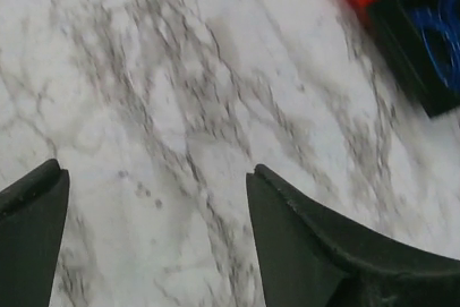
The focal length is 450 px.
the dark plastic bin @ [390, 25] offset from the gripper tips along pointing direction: 9 in
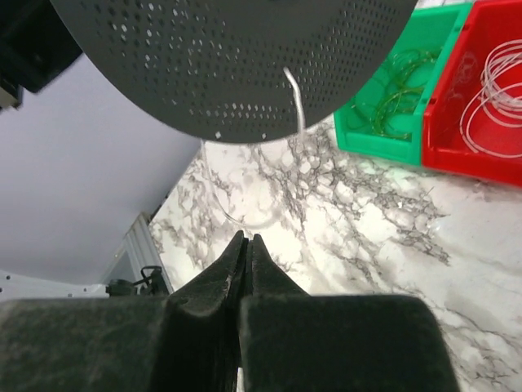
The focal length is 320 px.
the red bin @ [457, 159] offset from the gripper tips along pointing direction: 7 in
